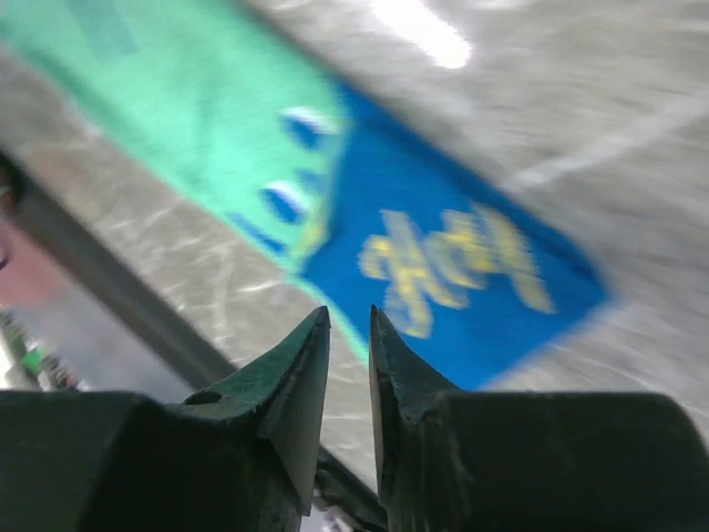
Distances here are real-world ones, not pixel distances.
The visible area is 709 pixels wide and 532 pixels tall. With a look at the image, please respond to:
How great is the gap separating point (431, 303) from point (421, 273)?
0.017 meters

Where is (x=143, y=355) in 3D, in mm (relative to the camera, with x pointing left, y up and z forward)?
(262, -109, 514)

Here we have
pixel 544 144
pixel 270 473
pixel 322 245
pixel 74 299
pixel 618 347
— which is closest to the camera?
pixel 270 473

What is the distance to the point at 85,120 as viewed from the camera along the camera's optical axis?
31.1 cm

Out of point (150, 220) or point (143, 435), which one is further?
point (150, 220)

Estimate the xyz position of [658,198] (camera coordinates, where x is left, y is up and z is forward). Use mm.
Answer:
(-102, 22, 149)

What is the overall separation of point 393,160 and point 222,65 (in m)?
0.099

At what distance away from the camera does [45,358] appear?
2.659ft

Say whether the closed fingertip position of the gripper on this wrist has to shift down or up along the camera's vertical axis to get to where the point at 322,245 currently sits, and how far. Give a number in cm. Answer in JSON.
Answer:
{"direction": "up", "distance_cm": 2.8}

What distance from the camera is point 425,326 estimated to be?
225mm

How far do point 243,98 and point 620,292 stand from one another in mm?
191

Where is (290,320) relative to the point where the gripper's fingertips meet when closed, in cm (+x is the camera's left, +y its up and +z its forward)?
(4.7, -2.2, 16.2)

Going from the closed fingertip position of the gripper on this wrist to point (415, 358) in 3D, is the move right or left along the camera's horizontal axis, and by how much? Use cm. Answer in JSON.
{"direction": "right", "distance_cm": 1.7}

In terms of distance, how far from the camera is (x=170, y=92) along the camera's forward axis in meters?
0.238

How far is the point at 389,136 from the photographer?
0.184 m

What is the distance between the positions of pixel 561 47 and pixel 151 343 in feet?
1.558

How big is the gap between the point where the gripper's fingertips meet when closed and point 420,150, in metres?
0.079

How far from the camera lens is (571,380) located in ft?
0.689

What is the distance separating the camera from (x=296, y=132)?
0.206 meters

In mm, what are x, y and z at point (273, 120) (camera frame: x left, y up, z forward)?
(44, 69, 209)

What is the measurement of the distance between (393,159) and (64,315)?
1.999 feet

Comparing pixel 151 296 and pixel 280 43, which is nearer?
pixel 280 43

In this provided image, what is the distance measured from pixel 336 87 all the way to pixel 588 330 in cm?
15.3

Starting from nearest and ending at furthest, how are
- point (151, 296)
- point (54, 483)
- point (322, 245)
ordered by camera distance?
1. point (54, 483)
2. point (322, 245)
3. point (151, 296)

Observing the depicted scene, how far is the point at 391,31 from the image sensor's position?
6.50 inches

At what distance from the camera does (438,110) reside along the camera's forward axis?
172 mm

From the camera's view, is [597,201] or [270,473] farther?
[597,201]
